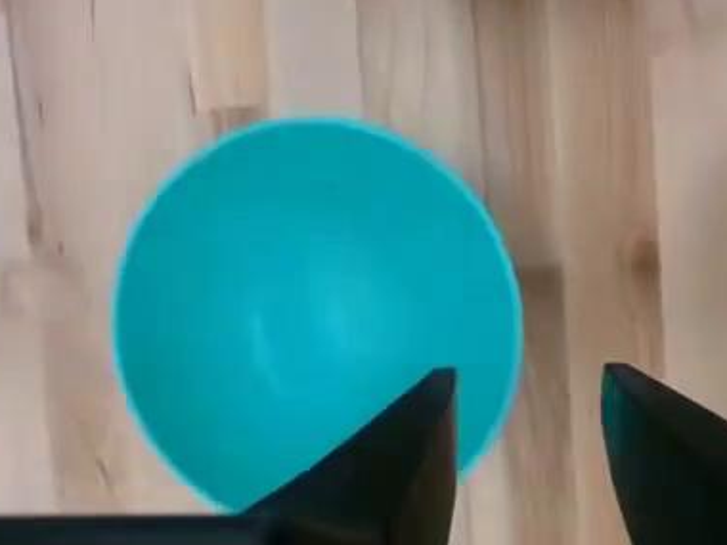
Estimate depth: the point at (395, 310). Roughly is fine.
Approx. 29 cm

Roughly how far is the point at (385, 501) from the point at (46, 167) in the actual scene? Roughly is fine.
Approx. 32 cm

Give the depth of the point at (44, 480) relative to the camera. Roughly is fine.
Approx. 34 cm

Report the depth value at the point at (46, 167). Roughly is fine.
Approx. 34 cm

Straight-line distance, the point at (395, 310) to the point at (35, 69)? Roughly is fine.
Approx. 21 cm

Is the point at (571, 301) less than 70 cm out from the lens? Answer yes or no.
Yes

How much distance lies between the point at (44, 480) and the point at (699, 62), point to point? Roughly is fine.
Approx. 38 cm

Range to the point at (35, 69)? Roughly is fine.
Approx. 34 cm

